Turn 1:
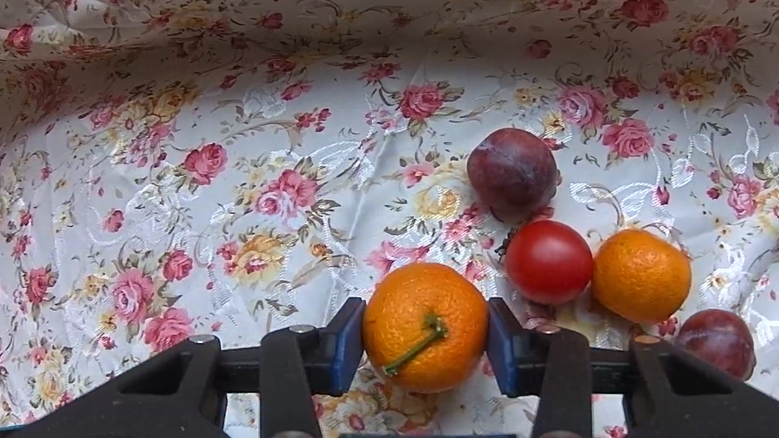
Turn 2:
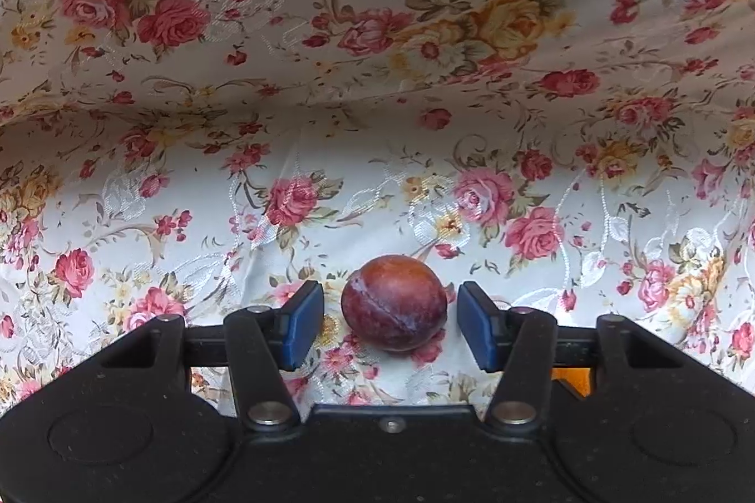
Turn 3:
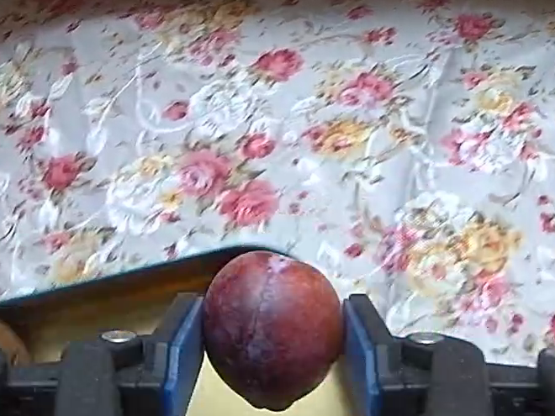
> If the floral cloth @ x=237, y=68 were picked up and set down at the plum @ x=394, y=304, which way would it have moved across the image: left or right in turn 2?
right
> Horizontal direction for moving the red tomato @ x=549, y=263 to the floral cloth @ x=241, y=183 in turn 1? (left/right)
left
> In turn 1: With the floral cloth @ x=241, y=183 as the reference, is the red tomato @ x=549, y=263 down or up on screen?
down
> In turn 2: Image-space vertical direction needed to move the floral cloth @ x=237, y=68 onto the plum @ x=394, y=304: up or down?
down
